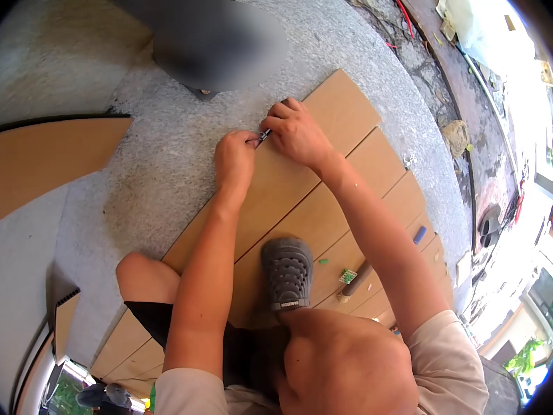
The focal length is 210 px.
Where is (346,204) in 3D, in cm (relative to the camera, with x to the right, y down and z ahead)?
(12.0, -0.6, 35.3)

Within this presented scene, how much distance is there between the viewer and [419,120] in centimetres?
43.9

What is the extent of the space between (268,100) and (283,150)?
0.410 feet

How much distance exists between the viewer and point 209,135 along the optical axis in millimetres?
412

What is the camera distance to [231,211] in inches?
12.57

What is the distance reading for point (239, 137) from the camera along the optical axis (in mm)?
351

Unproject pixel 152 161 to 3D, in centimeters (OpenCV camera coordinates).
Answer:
(-27.7, -10.6, 41.3)

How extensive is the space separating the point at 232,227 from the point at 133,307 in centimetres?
34.7

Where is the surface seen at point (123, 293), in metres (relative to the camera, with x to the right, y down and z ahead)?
(-0.370, 0.210, 0.388)

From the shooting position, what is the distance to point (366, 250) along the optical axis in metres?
0.349

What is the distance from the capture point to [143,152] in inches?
15.80

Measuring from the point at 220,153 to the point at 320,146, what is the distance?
174 millimetres

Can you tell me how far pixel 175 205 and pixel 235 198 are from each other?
223 millimetres

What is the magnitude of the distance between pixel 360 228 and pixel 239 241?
292 millimetres

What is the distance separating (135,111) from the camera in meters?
0.361

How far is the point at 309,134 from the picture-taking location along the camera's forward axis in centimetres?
35.1

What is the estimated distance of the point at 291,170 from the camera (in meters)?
0.433

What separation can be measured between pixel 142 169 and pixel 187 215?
0.509 ft
